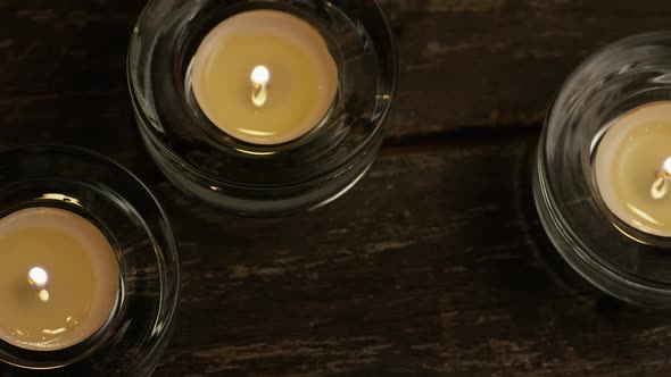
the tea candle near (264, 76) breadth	38 mm
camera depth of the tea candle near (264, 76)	339 mm
